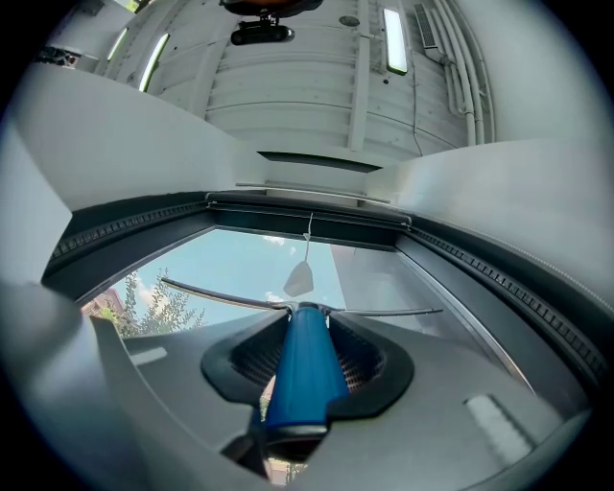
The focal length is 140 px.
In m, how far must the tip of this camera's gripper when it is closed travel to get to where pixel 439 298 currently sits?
0.34

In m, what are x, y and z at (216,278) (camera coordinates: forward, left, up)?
(0.249, 0.181, -0.071)

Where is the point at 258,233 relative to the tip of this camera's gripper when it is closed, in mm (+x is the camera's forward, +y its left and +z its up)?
(353, 161, 82)

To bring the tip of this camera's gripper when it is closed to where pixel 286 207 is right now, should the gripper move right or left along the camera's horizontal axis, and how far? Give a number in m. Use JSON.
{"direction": "left", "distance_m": 0.061}

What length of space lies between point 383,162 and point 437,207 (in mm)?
955

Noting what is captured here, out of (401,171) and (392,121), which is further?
(392,121)

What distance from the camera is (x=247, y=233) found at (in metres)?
0.45

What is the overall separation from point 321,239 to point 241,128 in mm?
1539

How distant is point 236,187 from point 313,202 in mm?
439

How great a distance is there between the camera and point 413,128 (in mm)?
1090

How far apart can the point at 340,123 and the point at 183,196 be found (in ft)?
4.77

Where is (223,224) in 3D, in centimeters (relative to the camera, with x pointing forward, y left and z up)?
(44.9, 29.5, 5.9)

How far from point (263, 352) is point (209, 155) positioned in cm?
59.3

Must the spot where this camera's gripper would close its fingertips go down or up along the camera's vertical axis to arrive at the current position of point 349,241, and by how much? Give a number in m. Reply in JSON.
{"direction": "up", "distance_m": 0.057}

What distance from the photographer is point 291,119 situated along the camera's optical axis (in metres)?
1.15

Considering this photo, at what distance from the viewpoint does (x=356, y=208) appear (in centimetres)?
43.6

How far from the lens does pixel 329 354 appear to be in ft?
0.24

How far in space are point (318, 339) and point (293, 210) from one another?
0.36m

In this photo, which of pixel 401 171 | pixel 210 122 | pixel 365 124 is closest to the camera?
pixel 401 171

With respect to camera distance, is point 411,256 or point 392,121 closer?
point 411,256

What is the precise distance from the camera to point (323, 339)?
0.279 feet

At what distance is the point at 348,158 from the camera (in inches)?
42.79

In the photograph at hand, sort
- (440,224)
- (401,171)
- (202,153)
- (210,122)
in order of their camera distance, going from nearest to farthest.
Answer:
1. (440,224)
2. (202,153)
3. (401,171)
4. (210,122)

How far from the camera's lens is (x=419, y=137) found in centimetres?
112.2

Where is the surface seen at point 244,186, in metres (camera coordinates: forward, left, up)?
(0.631, 0.312, 0.266)

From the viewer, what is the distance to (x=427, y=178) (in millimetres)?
402

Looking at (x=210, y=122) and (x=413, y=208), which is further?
(x=210, y=122)
